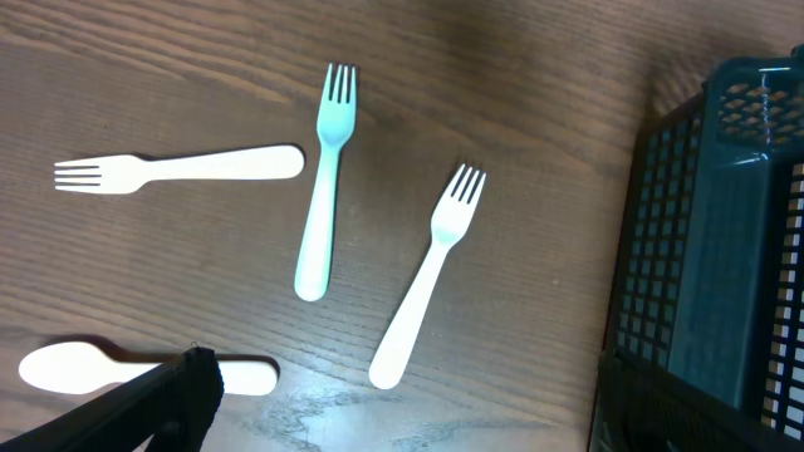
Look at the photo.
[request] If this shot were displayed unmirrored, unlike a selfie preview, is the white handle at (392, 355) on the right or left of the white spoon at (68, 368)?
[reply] right
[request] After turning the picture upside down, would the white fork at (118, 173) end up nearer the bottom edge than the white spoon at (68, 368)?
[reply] yes
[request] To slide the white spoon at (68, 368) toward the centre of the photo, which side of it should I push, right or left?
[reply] left
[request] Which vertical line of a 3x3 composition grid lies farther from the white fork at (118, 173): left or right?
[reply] right
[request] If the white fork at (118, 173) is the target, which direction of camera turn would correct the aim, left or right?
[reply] left
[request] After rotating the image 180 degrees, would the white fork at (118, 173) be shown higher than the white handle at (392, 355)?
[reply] no
